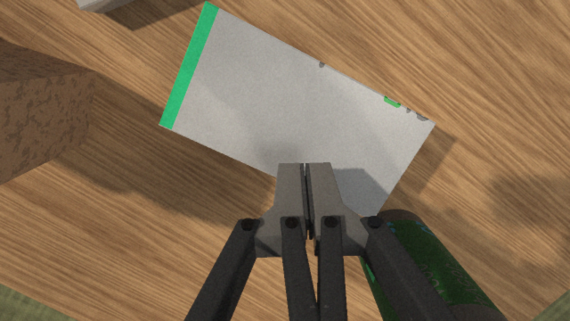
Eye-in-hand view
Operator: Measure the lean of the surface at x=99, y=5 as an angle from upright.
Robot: 2 degrees
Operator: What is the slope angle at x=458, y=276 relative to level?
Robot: 90 degrees
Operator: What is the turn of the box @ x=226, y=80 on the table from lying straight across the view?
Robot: 26 degrees
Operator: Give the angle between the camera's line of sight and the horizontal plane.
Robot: 71 degrees
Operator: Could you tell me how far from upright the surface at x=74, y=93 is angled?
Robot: 0 degrees
